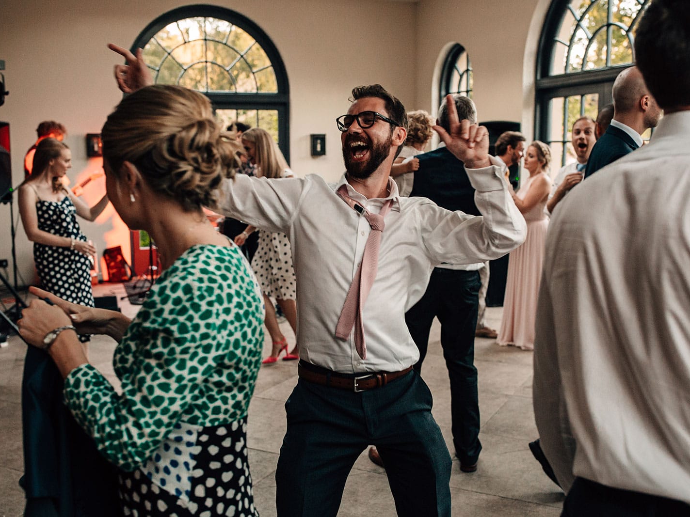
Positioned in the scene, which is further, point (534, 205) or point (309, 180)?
point (534, 205)

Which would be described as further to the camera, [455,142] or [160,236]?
[455,142]

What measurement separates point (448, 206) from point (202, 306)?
2.20 metres

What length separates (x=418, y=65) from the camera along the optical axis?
9779 mm

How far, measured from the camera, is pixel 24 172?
839 cm

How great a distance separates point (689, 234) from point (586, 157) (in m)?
4.10

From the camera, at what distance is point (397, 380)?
1.92 m

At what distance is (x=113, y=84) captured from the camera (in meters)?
8.64

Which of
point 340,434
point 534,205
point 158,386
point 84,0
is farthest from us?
point 84,0

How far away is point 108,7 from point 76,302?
5573 millimetres

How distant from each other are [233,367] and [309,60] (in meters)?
8.66

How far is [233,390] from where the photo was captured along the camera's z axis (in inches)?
48.8

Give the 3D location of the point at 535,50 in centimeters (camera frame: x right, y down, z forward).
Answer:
(219, -239, 776)

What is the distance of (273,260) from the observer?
4733 mm

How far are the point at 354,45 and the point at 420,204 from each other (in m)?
8.03

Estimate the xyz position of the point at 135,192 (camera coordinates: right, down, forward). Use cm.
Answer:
(-39, -12, 124)

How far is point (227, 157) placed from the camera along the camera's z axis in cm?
129

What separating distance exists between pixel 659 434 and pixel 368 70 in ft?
30.0

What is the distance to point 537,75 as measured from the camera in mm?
7797

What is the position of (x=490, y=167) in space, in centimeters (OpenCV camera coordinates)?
(42, -26, 196)

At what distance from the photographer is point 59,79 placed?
839 cm

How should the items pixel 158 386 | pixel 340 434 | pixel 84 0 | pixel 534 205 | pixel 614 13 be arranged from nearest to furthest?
pixel 158 386
pixel 340 434
pixel 534 205
pixel 614 13
pixel 84 0

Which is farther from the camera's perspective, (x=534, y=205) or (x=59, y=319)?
(x=534, y=205)
